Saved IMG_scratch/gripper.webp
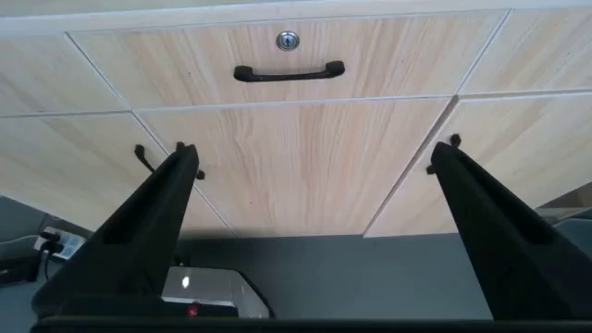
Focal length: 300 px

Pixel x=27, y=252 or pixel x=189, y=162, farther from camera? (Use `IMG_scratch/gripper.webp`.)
pixel x=27, y=252
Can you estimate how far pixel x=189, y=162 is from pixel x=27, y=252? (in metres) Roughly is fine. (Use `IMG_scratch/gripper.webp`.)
approx. 1.23 m
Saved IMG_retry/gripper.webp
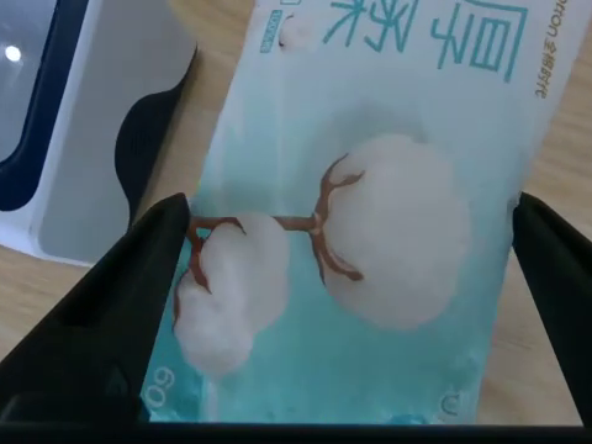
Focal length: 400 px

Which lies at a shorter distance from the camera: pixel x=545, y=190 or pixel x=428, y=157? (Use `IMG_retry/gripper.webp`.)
pixel x=428, y=157
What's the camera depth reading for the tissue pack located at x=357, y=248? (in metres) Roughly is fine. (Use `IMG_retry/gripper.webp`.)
approx. 0.11 m
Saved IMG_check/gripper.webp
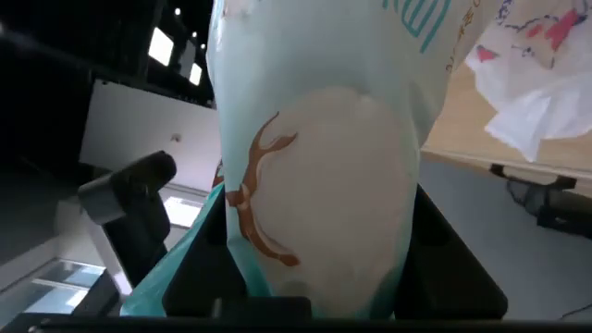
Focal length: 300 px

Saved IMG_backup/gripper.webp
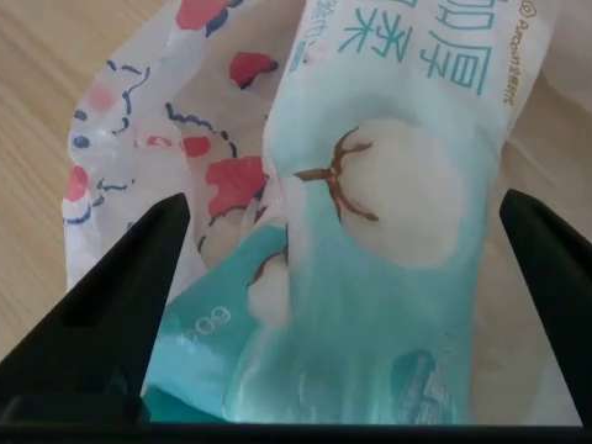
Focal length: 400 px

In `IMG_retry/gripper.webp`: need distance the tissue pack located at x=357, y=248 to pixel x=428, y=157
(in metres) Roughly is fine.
approx. 0.03 m
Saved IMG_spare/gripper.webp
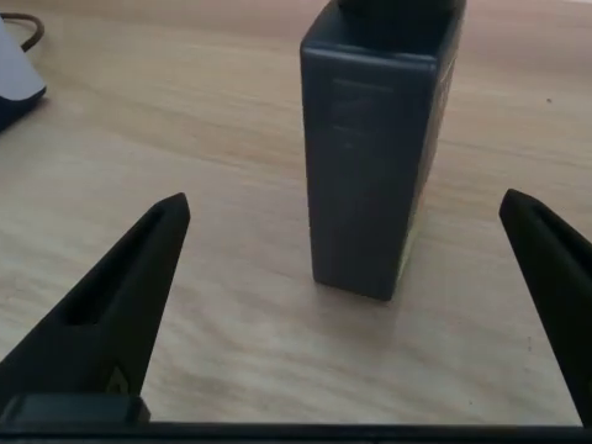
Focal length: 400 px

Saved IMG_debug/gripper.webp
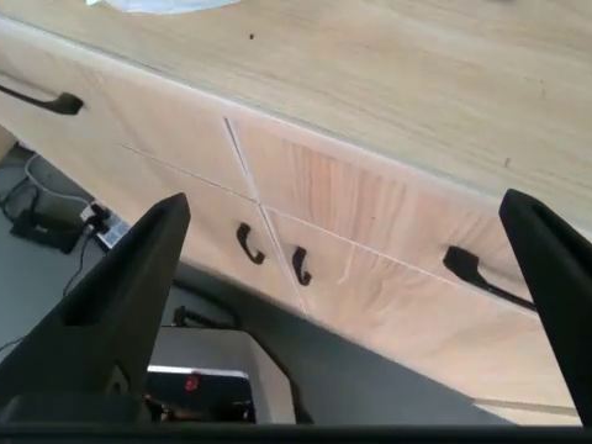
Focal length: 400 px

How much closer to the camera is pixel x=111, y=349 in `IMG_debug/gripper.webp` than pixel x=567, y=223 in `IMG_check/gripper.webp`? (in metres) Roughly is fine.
0.97 m
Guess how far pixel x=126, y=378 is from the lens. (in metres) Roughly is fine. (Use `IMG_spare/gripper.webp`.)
approx. 0.08 m
